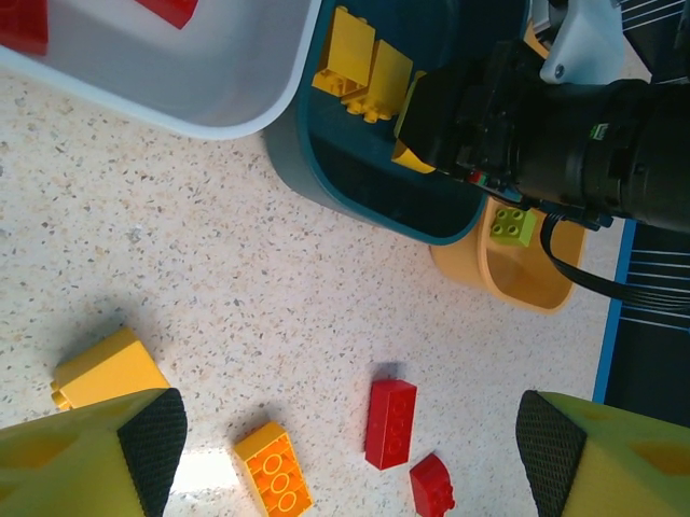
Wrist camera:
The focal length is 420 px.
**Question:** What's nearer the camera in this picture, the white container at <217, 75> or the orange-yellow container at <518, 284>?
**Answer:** white container

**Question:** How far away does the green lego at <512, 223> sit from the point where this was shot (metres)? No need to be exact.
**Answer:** 0.40

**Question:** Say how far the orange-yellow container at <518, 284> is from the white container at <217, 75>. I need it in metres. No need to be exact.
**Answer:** 0.34

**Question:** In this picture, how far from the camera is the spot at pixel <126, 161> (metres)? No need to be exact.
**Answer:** 0.22

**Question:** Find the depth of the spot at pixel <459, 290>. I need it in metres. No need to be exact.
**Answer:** 0.40

